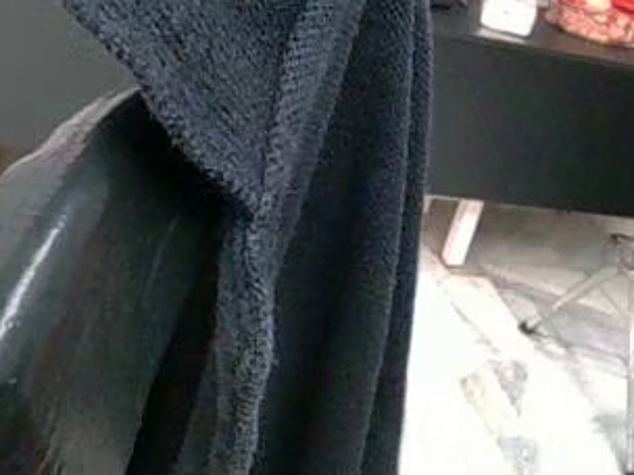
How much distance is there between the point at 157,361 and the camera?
72mm

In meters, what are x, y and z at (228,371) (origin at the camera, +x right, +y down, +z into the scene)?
(-0.008, 0.012, 0.077)

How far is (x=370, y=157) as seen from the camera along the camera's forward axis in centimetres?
10.4

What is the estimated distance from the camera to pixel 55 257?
0.062 m

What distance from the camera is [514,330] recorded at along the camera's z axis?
1.516 metres

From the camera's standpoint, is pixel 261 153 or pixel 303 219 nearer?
pixel 261 153

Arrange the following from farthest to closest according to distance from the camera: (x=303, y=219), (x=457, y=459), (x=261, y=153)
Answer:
(x=457, y=459), (x=303, y=219), (x=261, y=153)

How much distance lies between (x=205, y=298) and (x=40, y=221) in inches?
0.76

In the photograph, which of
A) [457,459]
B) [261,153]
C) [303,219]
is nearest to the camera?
[261,153]

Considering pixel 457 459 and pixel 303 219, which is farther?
pixel 457 459

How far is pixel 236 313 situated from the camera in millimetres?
75

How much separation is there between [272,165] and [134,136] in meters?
0.013

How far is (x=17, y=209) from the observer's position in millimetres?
66

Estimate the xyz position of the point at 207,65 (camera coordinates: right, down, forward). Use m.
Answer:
(-0.009, -0.015, 0.070)

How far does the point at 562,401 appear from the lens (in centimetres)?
137.9

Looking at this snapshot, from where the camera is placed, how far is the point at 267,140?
7.5cm

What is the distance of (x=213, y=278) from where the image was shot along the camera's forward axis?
78mm

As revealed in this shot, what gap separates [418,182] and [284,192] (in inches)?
1.63

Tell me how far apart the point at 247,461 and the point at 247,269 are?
0.020 m

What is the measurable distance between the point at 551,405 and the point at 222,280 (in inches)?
53.88

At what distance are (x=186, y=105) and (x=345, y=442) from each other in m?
0.063

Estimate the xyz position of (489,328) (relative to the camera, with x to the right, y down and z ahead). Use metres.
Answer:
(0.307, 0.158, 1.505)

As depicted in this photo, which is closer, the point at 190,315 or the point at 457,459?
the point at 190,315
